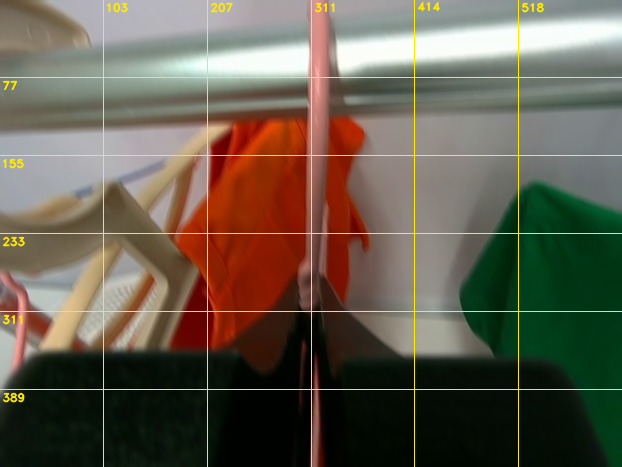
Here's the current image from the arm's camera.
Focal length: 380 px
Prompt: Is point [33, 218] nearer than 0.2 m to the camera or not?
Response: yes

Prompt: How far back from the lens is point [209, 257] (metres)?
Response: 0.181 m

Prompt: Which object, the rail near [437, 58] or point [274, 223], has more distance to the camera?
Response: point [274, 223]

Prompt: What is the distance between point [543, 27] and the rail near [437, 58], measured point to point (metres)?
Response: 0.018 m

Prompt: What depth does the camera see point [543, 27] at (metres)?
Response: 0.065 m

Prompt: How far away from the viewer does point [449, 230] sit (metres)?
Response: 0.460 m

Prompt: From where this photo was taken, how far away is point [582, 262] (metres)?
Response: 0.251 m

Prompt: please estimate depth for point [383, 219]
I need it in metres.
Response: 0.462 m

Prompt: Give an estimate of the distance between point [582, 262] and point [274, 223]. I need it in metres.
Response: 0.206 m

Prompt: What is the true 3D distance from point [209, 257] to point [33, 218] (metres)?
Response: 0.076 m

